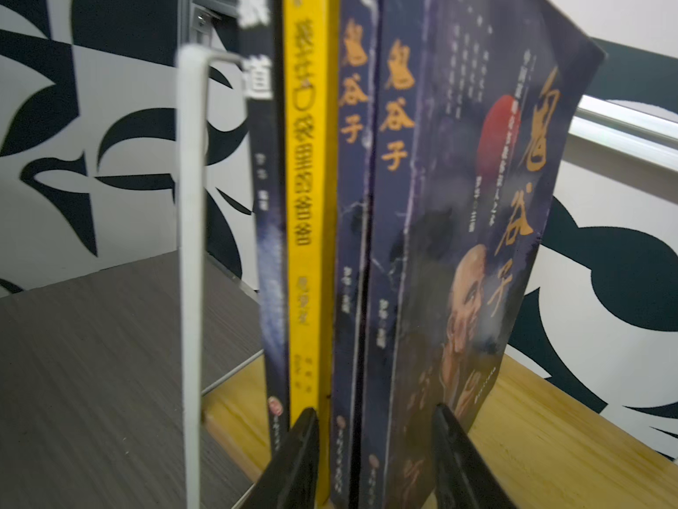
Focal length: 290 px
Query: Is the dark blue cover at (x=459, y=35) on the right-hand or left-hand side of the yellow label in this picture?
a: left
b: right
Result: b: right
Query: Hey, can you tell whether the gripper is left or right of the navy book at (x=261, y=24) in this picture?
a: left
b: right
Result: b: right
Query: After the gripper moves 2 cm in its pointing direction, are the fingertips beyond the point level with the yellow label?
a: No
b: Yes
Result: a: No
